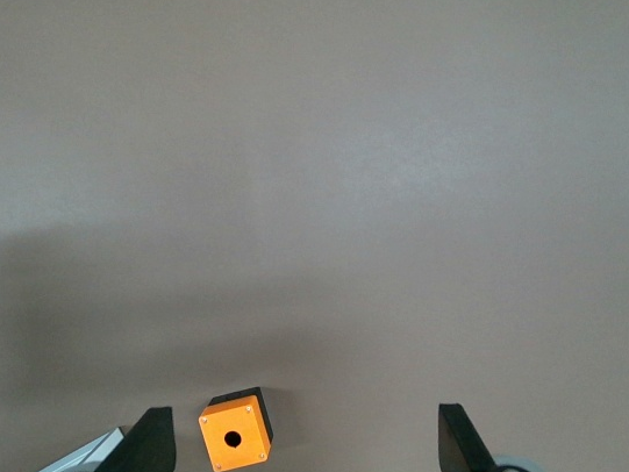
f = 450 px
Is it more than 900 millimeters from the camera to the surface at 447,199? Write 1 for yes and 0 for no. 0
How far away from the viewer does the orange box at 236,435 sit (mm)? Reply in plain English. 586 millimeters, roughly.
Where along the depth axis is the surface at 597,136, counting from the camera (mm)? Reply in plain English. The camera is 584 millimeters from the surface at 597,136.
